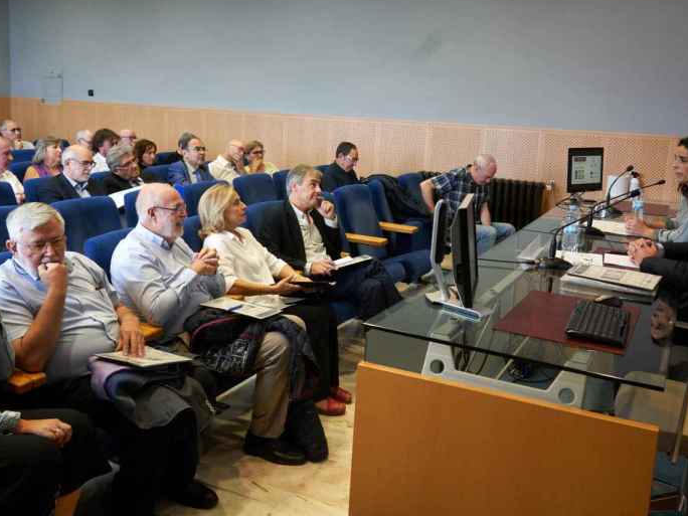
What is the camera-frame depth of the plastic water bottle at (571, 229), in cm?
367.4
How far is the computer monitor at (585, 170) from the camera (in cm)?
511.3
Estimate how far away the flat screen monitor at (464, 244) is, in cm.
222.1
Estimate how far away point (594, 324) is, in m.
2.084
